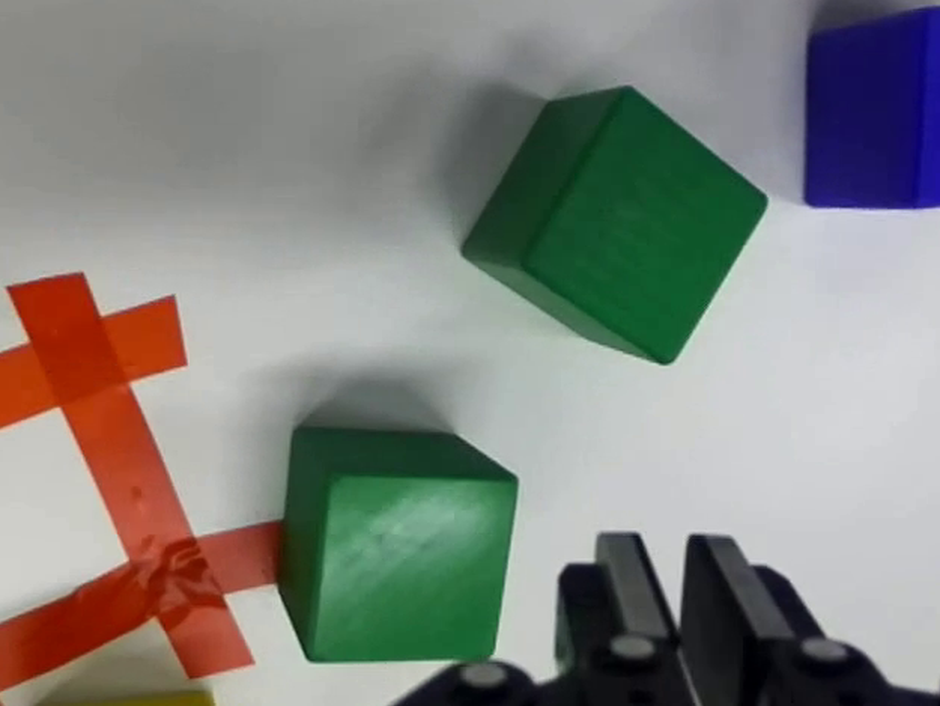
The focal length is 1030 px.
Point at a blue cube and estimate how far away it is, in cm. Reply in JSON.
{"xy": [936, 80], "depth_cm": 26.4}
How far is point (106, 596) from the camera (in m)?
0.28
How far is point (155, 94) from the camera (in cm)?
25.2
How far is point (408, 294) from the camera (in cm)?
28.5
